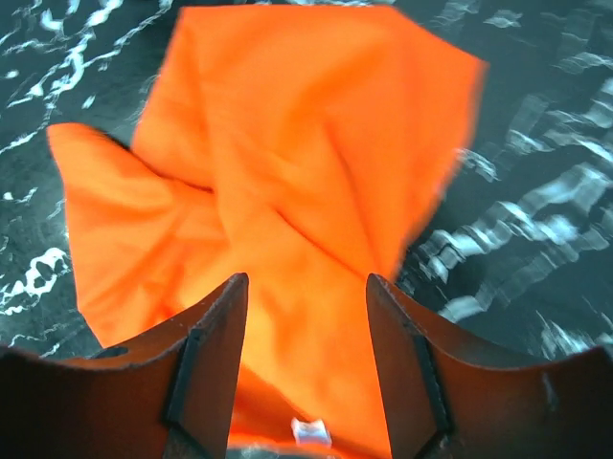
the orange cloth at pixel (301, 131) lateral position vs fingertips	Left: 0.4 cm.
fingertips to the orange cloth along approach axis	12.6 cm.
